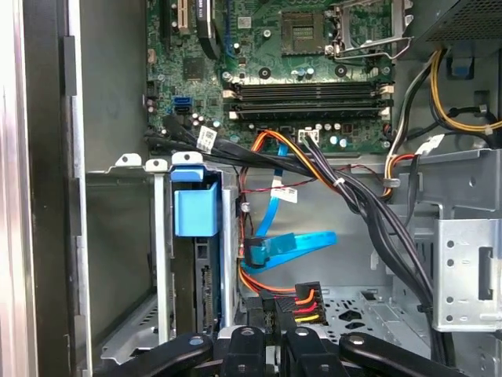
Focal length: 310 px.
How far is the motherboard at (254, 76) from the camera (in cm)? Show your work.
Real span: about 24.3 cm
Opposite edges: (147, 76), (392, 76)
Apparent span = 392 - 147 = 245 px
Depth = focal length * real span / apparent span = 310 * 24.3 / 245 = 30.7 cm
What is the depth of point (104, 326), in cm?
21.2
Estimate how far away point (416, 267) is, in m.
0.206
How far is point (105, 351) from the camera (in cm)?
19.0
